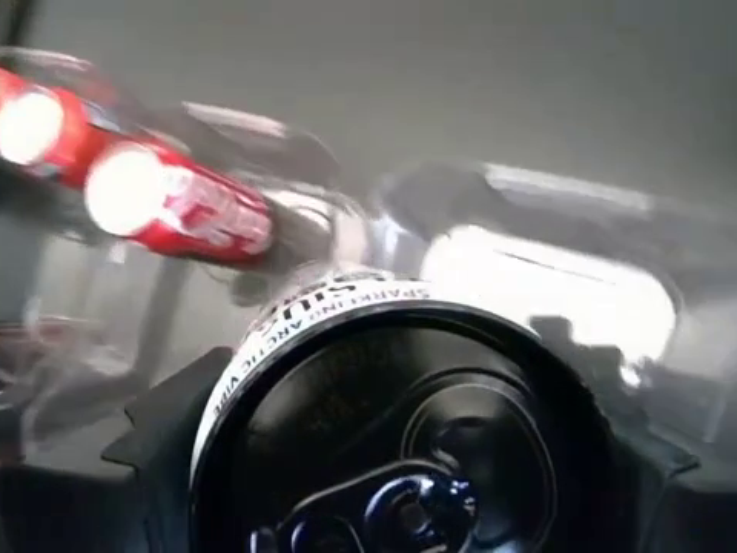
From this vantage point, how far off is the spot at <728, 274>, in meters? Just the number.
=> 0.286
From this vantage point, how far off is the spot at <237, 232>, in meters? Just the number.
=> 0.331
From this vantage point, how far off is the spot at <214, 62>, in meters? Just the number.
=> 0.419
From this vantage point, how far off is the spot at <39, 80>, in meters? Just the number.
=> 0.494
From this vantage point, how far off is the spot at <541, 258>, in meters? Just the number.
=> 0.316
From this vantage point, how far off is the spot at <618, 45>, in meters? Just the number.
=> 0.318
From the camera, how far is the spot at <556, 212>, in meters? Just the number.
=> 0.317
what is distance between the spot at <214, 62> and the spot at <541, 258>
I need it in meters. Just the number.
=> 0.321
